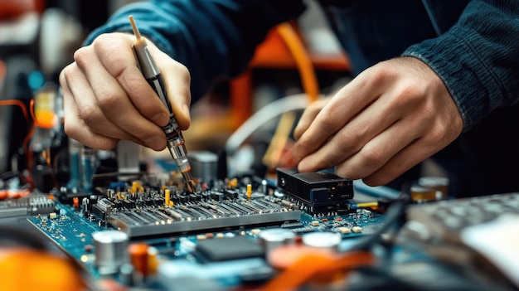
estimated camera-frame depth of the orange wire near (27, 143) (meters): 0.77
